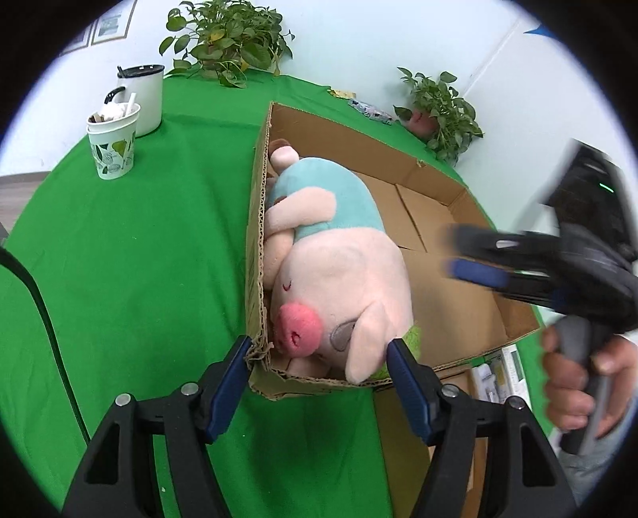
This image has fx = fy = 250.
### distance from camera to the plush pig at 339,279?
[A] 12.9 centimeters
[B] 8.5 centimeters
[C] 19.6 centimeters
A

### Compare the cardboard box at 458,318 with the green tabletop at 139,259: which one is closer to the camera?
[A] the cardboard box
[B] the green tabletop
B

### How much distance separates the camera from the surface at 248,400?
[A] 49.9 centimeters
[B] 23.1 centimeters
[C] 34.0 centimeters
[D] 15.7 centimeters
D

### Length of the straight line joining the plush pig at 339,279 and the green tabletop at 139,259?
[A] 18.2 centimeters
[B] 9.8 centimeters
A

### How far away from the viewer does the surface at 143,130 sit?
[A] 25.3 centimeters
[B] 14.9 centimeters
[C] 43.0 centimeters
A

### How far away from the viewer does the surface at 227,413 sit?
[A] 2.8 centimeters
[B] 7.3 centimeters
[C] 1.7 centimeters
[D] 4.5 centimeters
B

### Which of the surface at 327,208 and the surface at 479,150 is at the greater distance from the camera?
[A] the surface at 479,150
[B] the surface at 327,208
A

